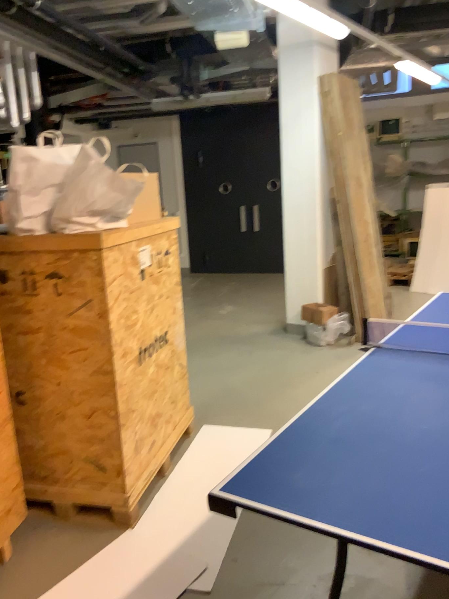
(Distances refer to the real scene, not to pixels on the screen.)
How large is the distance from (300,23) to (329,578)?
3.43m

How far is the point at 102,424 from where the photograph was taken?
2393 mm

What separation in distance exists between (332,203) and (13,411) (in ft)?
11.3

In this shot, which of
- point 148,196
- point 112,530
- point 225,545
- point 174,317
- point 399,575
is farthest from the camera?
point 174,317

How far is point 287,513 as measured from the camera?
1.29 metres

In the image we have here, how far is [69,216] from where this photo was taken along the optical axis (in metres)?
2.21

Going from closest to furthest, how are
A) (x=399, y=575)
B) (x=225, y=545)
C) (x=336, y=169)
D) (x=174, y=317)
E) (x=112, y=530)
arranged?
(x=399, y=575) → (x=225, y=545) → (x=112, y=530) → (x=174, y=317) → (x=336, y=169)

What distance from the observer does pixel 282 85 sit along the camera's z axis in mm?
4950

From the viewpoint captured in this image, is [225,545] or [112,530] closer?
[225,545]

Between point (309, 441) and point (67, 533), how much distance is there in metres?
1.45

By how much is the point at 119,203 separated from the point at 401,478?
4.93 feet

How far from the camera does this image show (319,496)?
4.44 ft

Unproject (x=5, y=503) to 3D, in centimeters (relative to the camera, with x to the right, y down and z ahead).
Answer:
(-98, 91, 236)

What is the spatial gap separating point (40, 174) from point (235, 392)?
2.37m

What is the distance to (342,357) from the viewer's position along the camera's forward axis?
4.59 m

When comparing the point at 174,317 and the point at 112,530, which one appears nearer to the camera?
the point at 112,530

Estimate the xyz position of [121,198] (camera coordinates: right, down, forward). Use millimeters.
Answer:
(-434, -425, 2222)

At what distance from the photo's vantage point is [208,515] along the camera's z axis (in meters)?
2.51

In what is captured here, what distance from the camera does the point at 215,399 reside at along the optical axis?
3936 millimetres

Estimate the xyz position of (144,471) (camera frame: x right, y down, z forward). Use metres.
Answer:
(-0.42, 0.90, 2.77)

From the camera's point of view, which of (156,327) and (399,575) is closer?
(399,575)

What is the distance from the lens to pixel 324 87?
4.82m

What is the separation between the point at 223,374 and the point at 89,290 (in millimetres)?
2325
